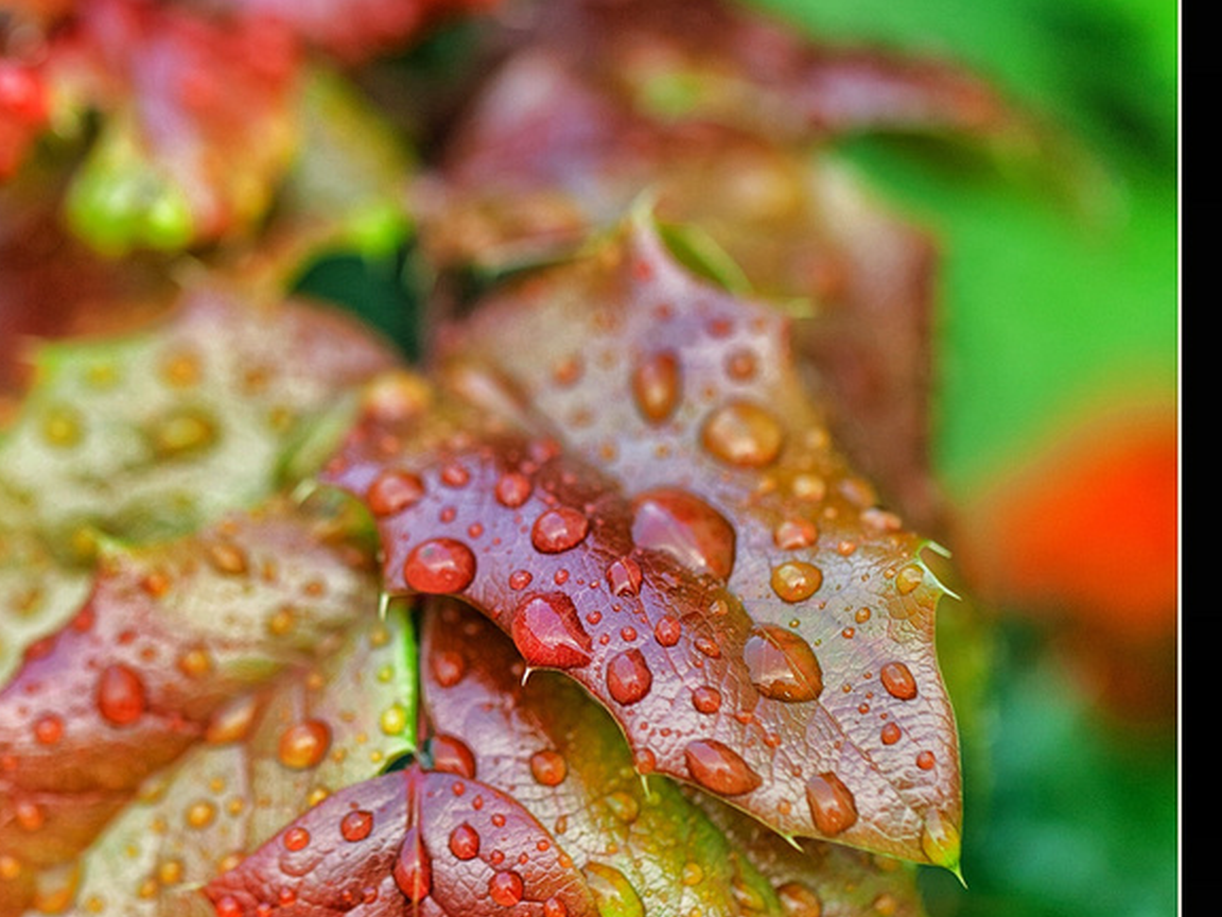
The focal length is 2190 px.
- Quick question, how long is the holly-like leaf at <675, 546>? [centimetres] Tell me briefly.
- around 5.0 cm
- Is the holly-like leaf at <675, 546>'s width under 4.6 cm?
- yes
